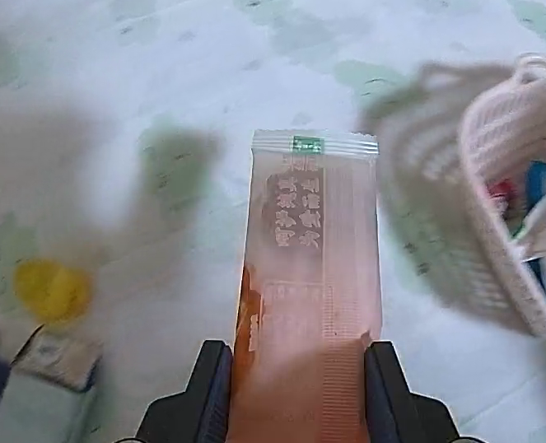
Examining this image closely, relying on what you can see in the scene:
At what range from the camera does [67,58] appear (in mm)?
360

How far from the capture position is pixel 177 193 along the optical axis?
12.22 inches

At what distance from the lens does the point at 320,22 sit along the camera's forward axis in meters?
0.37

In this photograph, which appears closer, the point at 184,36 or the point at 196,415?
the point at 196,415

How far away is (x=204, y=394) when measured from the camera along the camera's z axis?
9.4cm

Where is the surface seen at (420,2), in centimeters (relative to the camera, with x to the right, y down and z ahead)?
(11.9, -17.9, 37.5)

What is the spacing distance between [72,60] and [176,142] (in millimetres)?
124

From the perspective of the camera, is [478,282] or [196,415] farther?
[478,282]

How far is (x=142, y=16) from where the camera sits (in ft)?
1.23

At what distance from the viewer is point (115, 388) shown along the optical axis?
10.37 inches

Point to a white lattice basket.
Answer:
(500, 261)

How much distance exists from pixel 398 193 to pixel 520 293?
10.3cm

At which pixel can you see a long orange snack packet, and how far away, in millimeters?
[310,261], 134 millimeters

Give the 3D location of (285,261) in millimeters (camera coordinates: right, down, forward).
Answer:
(3, 11, 135)

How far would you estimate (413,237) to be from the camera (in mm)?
293

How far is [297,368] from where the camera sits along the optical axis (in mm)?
118

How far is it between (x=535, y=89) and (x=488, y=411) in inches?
7.39

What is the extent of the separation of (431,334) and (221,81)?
0.713 feet

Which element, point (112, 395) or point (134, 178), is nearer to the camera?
point (112, 395)
